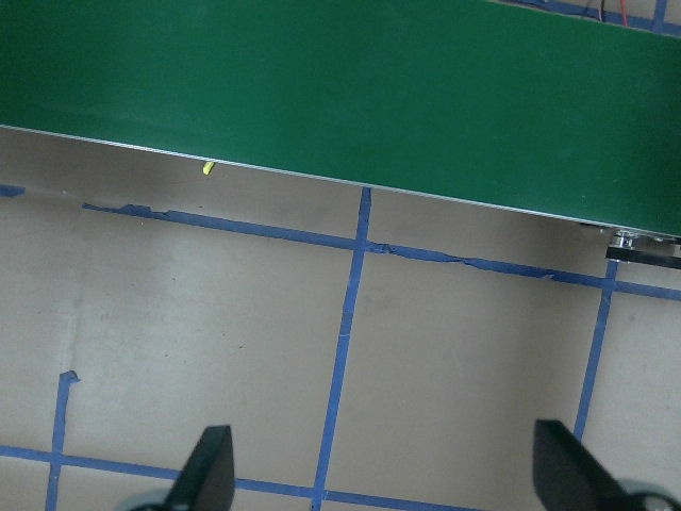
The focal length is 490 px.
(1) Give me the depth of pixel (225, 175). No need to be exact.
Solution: 18 in.
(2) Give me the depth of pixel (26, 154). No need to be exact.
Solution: 17 in.
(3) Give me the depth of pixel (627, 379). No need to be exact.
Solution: 19 in.
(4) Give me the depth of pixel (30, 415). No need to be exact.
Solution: 18 in.
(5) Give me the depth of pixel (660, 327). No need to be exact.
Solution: 19 in.
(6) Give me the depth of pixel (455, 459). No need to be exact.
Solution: 19 in.
